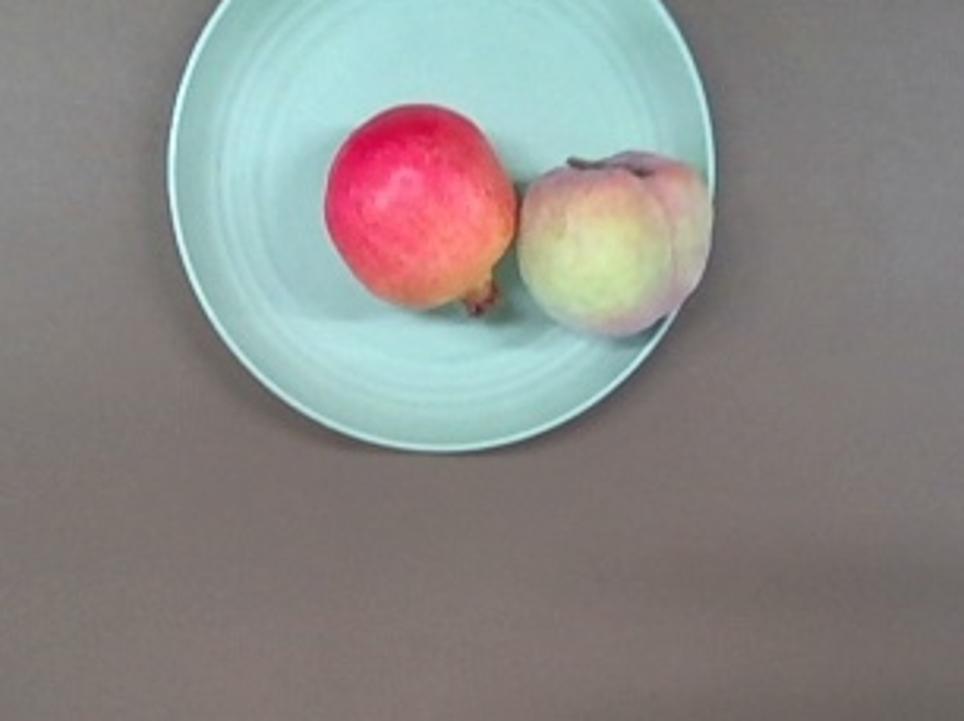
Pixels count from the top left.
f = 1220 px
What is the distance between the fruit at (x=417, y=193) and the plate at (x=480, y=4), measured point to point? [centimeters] Between the fruit at (x=417, y=193) and the plate at (x=480, y=4), the distance is 11 cm.
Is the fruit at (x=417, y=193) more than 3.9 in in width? No.
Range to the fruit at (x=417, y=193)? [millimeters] From the lens, the fruit at (x=417, y=193) is about 465 mm away.
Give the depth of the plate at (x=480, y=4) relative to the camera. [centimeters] The plate at (x=480, y=4) is at a depth of 51 cm.
